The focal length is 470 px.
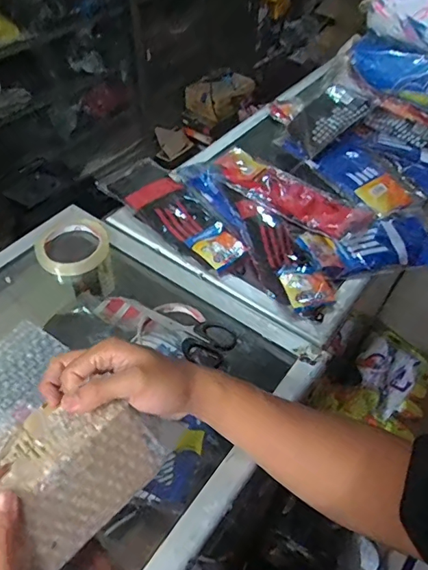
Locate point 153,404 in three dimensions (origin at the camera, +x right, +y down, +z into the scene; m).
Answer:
(-0.051, 0.102, 0.402)

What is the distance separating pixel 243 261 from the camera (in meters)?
0.666

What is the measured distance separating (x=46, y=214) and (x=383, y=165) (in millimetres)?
1406

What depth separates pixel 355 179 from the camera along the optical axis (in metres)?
0.797

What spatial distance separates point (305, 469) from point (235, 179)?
1.469ft

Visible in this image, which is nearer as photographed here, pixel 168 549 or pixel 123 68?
pixel 168 549

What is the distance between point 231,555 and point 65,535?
799 mm

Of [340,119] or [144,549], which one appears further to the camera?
[340,119]

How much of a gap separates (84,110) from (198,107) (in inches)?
24.15

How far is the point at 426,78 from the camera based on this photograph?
0.845m

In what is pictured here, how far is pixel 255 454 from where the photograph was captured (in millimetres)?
453

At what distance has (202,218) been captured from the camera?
2.361 feet

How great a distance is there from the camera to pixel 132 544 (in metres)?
0.524

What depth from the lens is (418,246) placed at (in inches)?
28.43

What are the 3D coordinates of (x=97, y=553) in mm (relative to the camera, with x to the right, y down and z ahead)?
(-137, 315, 554)

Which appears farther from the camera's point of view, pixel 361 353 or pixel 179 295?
pixel 361 353

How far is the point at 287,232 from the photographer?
68.6cm

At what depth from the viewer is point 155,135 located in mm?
2434

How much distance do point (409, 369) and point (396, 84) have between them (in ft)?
2.985

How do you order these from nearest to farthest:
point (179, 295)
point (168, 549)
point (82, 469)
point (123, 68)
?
1. point (82, 469)
2. point (168, 549)
3. point (179, 295)
4. point (123, 68)

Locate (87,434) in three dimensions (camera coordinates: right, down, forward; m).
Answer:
(-0.101, 0.120, 0.377)

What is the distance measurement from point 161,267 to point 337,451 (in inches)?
13.06

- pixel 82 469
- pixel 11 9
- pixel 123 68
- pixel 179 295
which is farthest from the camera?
pixel 123 68
